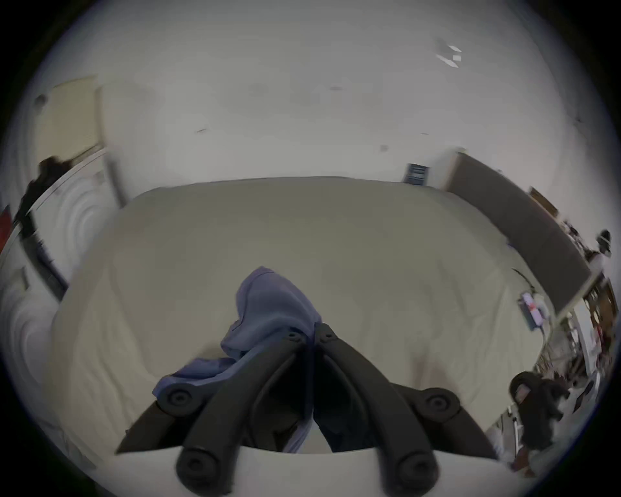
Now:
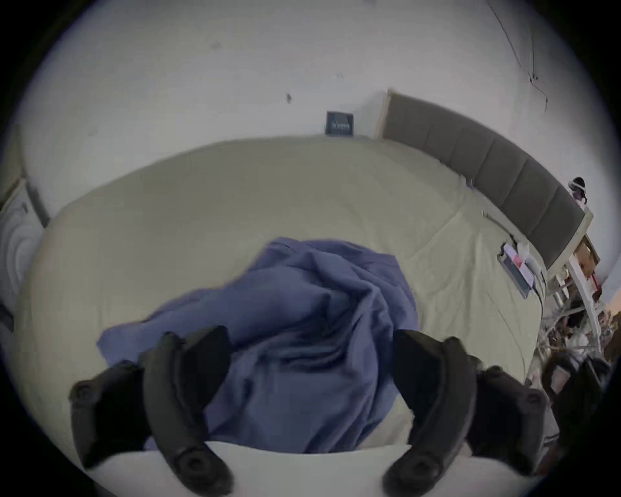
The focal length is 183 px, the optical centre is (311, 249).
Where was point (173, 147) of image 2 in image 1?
[282, 169]
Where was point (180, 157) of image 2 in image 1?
[294, 183]
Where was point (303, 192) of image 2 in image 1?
[411, 245]
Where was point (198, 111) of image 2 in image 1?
[309, 144]
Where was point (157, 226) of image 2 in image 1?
[320, 250]
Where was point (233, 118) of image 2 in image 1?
[337, 157]
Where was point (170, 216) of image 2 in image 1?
[327, 244]
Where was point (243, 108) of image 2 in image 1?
[346, 150]
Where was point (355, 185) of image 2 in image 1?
[438, 243]
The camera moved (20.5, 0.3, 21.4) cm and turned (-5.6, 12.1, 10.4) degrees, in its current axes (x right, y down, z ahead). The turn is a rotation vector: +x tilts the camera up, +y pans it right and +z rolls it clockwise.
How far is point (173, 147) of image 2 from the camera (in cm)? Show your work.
Same point in image 1: (282, 169)
Lens distortion: too large to triangulate
Depth by eye ≈ 58.8 cm
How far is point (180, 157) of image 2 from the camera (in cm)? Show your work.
Same point in image 1: (294, 183)
Lens distortion: too large to triangulate
Depth by eye ≈ 54.6 cm
